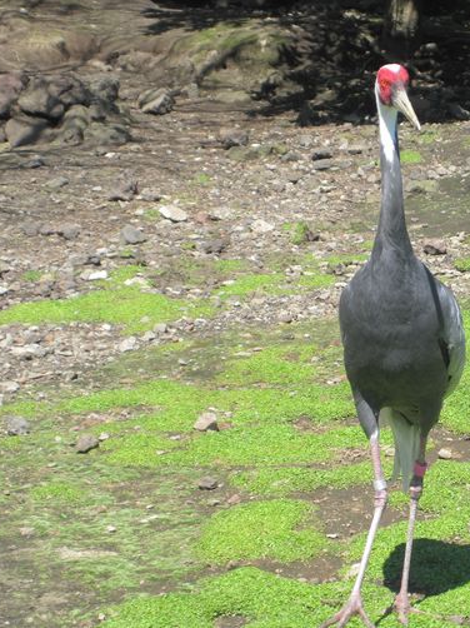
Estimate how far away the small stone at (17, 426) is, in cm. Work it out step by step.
Endpoints: (2, 425), (30, 425)
Real span ≈ 23.5 cm
Span in the image = 30 − 2 = 28 px
Focal length ≈ 1180 px
Depth = focal length × real span / span in the image = 1180 × 23.5 / 28 = 990.4 cm
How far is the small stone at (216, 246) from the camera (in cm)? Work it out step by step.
Endpoints: (201, 249), (230, 242)
Real span ≈ 35.6 cm
Span in the image = √((230 − 201)² + (249 − 242)²) = 30 px
Depth = focal length × real span / span in the image = 1180 × 35.6 / 30 = 1400.3 cm
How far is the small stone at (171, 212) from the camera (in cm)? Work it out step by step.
Endpoints: (158, 208), (188, 219)
Real span ≈ 40.4 cm
Span in the image = √((188 − 158)² + (219 − 208)²) = 32 px
Depth = focal length × real span / span in the image = 1180 × 40.4 / 32 = 1489.8 cm
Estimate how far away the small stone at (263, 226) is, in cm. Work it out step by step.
Endpoints: (250, 226), (274, 226)
Real span ≈ 31.1 cm
Span in the image = 274 − 250 = 24 px
Depth = focal length × real span / span in the image = 1180 × 31.1 / 24 = 1529.1 cm
